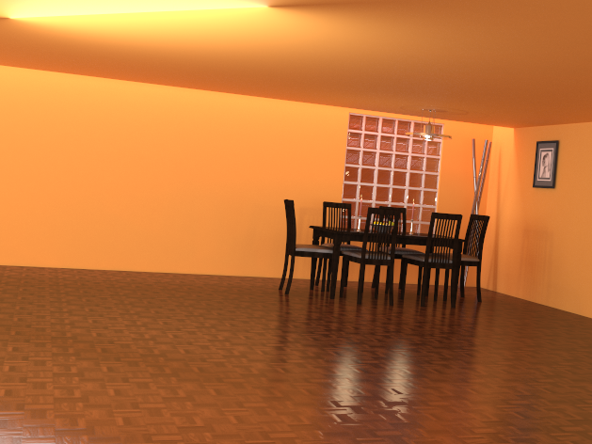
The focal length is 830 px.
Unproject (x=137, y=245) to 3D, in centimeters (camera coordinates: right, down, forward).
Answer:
(-147, 22, 792)

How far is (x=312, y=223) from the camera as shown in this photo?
8.40 metres

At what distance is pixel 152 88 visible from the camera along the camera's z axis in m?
7.87

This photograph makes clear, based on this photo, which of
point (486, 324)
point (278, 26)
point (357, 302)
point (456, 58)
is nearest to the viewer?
point (278, 26)

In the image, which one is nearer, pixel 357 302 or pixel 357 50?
pixel 357 50

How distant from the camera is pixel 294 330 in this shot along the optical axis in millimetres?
5342

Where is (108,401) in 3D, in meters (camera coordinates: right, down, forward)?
(-0.74, 0.71, 3.39)

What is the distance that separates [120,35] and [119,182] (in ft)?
9.93

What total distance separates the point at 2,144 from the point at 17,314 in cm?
282

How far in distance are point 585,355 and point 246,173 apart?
3.98 m

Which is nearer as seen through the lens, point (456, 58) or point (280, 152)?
point (456, 58)

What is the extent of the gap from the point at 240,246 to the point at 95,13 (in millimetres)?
4099

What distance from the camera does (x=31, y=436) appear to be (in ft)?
9.46

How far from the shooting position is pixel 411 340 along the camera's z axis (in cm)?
528

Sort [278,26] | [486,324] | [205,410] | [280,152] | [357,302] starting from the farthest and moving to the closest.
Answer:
1. [280,152]
2. [357,302]
3. [486,324]
4. [278,26]
5. [205,410]

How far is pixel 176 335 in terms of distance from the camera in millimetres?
4889

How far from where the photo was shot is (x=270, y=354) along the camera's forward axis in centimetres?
455

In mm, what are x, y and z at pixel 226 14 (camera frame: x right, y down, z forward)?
(-335, -1003, 4044)

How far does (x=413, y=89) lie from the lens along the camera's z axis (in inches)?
244

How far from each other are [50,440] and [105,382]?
833 millimetres

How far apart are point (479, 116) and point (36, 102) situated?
401cm

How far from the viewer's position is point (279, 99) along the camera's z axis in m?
7.76
